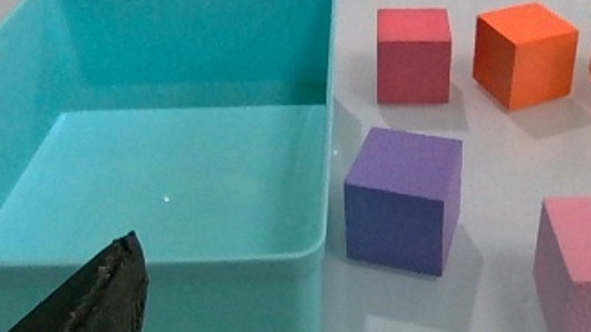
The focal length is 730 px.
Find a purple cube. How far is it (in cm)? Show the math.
Pixel: (401, 185)
Edge pixels: (392, 265), (411, 132)
Size in pixels = √((411 − 392)² + (265 − 132)²) = 134 px
Physical size ≈ 8.0 cm
Depth = focal length × physical size ÷ size in pixels = 730 × 8.0 ÷ 134 = 43.6 cm
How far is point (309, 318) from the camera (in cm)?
33.5
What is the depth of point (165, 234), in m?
0.466
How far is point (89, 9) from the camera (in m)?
0.586
